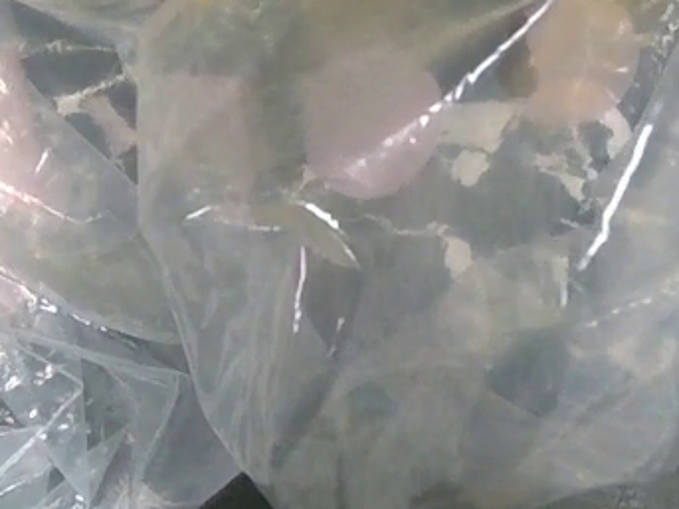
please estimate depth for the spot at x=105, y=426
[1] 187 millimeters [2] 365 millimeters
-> 1
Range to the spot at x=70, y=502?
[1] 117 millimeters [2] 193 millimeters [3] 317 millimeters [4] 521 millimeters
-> 2
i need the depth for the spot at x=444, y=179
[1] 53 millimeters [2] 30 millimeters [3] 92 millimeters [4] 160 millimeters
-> 4
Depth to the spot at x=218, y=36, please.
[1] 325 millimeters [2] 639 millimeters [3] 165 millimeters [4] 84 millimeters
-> 3
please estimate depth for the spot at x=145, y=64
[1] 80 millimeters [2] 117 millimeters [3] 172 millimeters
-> 3
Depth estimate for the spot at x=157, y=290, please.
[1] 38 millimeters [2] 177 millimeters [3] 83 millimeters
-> 2
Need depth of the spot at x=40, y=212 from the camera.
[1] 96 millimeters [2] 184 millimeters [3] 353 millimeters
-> 2
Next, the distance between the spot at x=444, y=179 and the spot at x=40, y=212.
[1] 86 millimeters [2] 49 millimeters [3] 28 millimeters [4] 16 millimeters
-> 1
